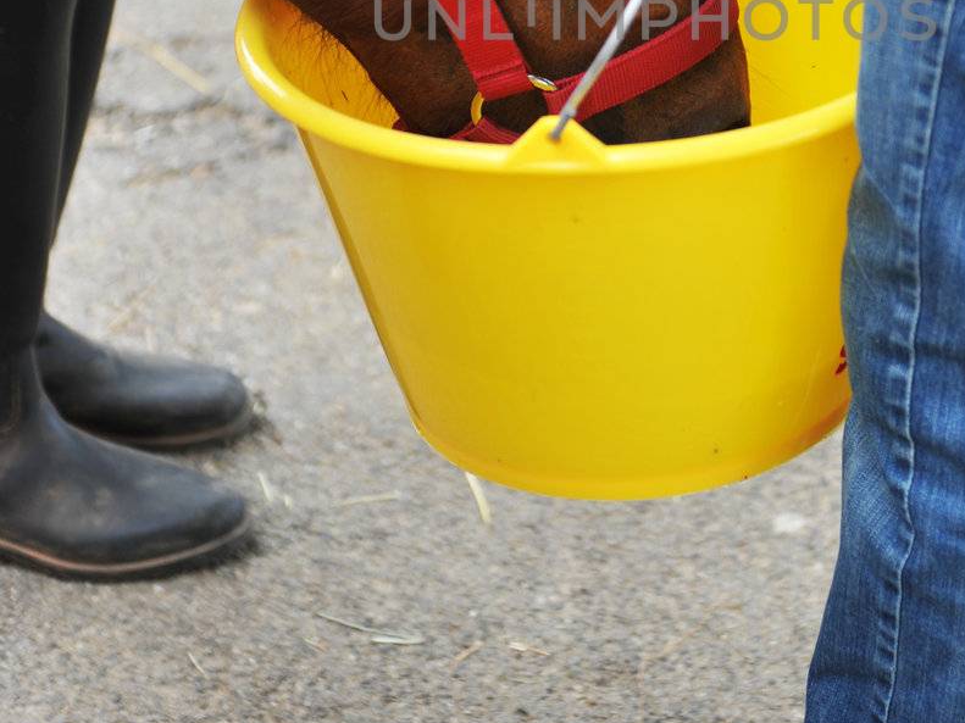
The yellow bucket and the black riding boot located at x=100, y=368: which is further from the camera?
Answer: The black riding boot is the more distant one.
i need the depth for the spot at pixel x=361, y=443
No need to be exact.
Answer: About 7 feet.
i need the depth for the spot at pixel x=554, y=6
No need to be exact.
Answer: It's roughly 5 feet from the lens.
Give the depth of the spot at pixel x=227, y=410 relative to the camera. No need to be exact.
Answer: The camera is 7 feet from the spot at pixel x=227, y=410.
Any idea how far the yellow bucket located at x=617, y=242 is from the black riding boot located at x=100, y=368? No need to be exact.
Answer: They're about 2 feet apart.
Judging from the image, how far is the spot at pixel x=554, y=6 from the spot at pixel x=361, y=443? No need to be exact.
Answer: Somewhere around 2 feet.
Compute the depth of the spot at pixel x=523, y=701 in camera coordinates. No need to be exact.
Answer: I'd estimate 6 feet.
